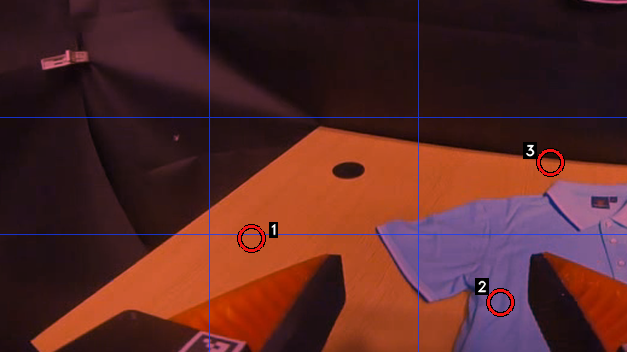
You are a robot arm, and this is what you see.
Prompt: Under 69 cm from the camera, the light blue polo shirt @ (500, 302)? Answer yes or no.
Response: yes

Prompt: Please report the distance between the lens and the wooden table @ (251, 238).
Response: Looks like 51.6 cm.

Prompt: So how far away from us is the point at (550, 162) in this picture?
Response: Around 56.4 cm.

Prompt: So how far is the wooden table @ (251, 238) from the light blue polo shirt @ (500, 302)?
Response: Best guess: 31.8 cm.

